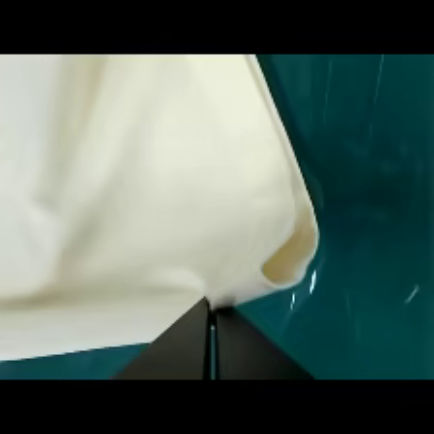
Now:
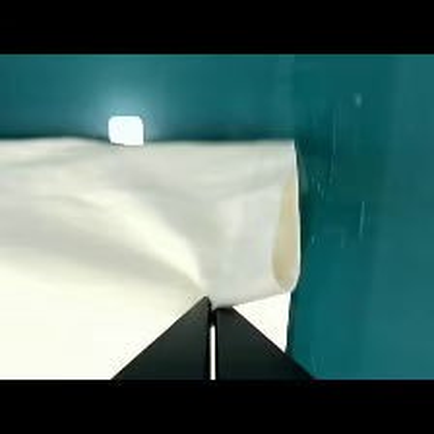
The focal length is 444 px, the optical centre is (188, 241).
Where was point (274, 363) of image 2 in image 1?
on the gripper
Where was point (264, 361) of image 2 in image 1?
on the gripper
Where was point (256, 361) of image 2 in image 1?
on the gripper
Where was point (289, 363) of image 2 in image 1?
on the gripper
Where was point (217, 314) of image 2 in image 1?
on the gripper
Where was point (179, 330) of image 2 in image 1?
on the gripper
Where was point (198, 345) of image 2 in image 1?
on the gripper
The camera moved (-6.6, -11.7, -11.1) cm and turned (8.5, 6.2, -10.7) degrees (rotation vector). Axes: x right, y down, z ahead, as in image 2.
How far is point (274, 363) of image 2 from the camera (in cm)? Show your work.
Same point in image 1: it moves with the camera, so can't triangulate
Estimated depth: about 11.1 cm
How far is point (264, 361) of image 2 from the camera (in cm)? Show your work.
Same point in image 1: it moves with the camera, so can't triangulate
Estimated depth: about 11.2 cm
